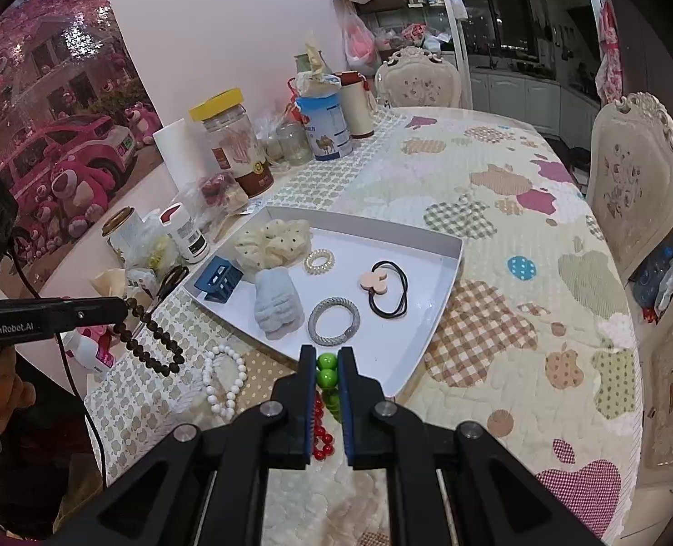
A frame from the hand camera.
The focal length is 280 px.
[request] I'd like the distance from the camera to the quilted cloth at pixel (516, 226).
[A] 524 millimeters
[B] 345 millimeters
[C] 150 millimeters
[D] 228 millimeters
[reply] B
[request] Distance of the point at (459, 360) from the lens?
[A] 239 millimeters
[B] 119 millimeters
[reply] A
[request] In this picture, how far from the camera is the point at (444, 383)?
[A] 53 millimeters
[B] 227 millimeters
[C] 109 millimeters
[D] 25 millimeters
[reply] B
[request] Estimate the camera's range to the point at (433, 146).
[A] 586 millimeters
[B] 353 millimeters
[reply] A
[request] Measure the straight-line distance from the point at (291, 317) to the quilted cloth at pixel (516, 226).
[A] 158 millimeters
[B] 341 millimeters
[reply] B
